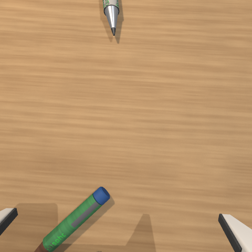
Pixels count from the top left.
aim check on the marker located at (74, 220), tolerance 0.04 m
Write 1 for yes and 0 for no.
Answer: 0
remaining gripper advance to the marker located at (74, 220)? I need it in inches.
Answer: About 1.8 in.
